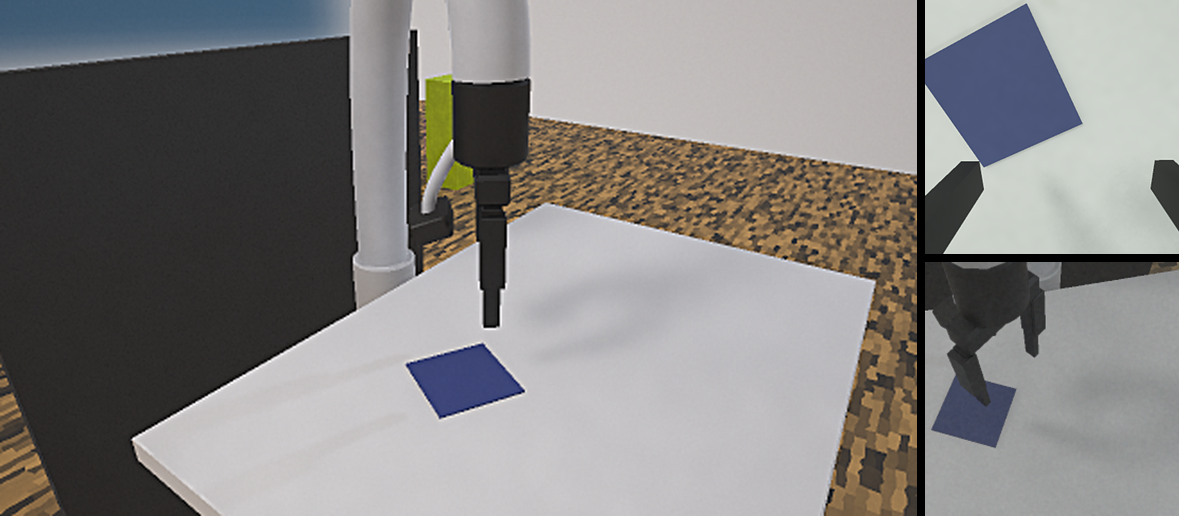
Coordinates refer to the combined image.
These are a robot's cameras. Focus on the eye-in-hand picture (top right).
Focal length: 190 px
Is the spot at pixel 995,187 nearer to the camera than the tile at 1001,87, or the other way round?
the tile at 1001,87
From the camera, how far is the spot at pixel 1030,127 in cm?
16 cm
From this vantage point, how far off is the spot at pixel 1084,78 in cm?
14 cm
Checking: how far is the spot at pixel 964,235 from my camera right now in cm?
20 cm
